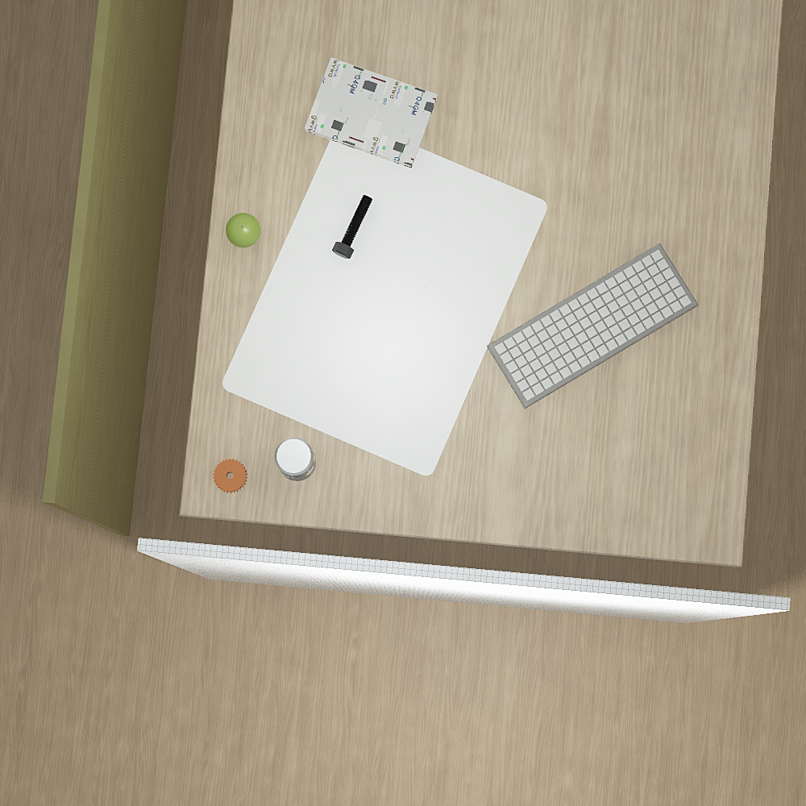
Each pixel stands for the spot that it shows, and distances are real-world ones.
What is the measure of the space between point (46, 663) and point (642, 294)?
1551 millimetres

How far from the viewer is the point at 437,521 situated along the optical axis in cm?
370.3

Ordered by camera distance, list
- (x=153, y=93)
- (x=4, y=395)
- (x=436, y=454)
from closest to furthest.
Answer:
(x=436, y=454) < (x=153, y=93) < (x=4, y=395)

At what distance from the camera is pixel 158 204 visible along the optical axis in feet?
14.589

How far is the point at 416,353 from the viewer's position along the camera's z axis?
3.737 m

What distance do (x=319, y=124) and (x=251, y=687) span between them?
128.6cm

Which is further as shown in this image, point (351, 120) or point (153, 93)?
point (153, 93)

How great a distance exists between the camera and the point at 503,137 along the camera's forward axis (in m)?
3.785

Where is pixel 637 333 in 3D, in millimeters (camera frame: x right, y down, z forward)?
(412, -123, 3723)

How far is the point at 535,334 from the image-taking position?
3726 millimetres

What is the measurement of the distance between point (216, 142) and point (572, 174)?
1072 mm

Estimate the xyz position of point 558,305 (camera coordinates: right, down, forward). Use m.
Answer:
(0.274, -0.173, 3.733)

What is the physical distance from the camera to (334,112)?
377.1 cm

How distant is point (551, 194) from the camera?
12.377 ft

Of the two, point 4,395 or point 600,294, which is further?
point 4,395

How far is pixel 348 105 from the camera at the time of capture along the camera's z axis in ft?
12.376

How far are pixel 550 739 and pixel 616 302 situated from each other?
111.5cm
